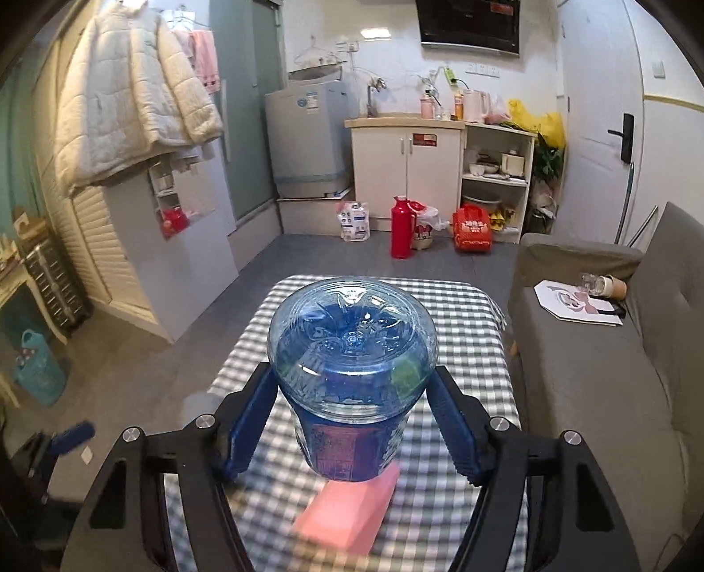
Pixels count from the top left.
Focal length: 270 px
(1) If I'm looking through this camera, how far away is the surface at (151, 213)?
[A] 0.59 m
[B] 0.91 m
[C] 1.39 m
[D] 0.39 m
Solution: [B]
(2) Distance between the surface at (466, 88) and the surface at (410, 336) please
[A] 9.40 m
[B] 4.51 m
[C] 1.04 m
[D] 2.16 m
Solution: [D]
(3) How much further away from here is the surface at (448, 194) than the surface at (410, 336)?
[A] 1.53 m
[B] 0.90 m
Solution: [A]
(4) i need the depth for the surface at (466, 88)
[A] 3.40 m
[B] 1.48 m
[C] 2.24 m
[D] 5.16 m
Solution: [B]
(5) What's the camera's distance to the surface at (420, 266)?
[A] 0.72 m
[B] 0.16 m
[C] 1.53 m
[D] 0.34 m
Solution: [C]
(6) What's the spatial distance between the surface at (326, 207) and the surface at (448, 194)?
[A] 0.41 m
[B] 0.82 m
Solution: [B]
